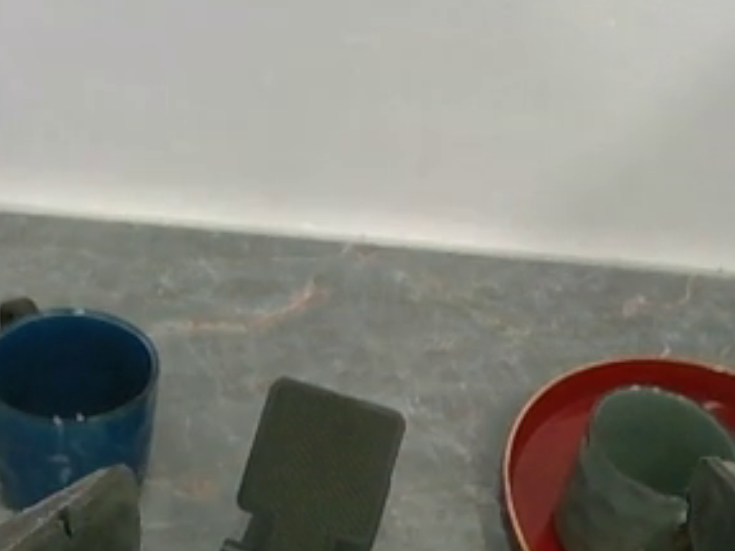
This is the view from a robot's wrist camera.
Question: How far is point <340, 345> from me, looking through this camera in inches? A rough figure will do.
Answer: 28 in

Question: Checking: how far is point <103, 276> from my camera right now in inches? A rough figure will do.
Answer: 28 in

Question: What's the z-distance of point <264, 455> from the camera in inches? A rough figure will do.
Answer: 19 in

Question: What's the 3D distance point <317, 98> to point <264, 455> in inches? A rough figure will do.
Answer: 14 in

